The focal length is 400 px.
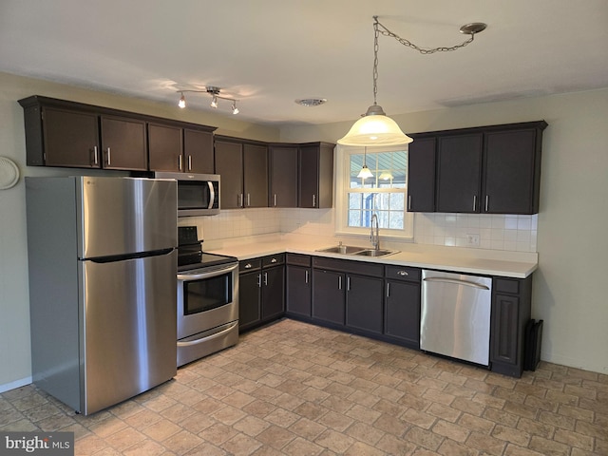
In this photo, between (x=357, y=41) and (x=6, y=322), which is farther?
(x=6, y=322)

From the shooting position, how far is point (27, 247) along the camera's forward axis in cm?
315

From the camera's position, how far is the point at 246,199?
4.73 metres

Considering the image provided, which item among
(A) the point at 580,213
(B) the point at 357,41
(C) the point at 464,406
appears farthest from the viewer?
(A) the point at 580,213

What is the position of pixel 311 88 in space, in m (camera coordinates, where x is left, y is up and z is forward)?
(-0.06, 1.21, 3.47)

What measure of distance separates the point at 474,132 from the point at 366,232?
1716 millimetres

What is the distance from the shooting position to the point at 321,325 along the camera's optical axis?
4.63 meters

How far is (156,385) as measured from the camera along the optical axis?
316cm

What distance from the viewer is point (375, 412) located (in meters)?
2.85

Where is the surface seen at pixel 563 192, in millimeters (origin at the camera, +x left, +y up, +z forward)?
(-2343, 321, 3604)

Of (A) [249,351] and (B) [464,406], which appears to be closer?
(B) [464,406]

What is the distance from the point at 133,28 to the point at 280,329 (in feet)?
10.9

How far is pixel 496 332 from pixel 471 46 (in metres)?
2.34

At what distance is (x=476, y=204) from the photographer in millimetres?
3775

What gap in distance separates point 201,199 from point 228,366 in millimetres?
1634

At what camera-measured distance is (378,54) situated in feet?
8.57

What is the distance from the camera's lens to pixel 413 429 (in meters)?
2.64

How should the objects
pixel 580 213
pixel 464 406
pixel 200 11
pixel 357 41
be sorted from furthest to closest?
pixel 580 213 > pixel 464 406 > pixel 357 41 > pixel 200 11

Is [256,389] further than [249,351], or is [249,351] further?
[249,351]

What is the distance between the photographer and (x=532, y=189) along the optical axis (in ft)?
11.5

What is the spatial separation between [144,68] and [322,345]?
9.72 feet

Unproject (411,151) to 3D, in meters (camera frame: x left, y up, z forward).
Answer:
(-1.11, 0.79, 4.13)

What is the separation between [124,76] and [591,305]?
4381mm
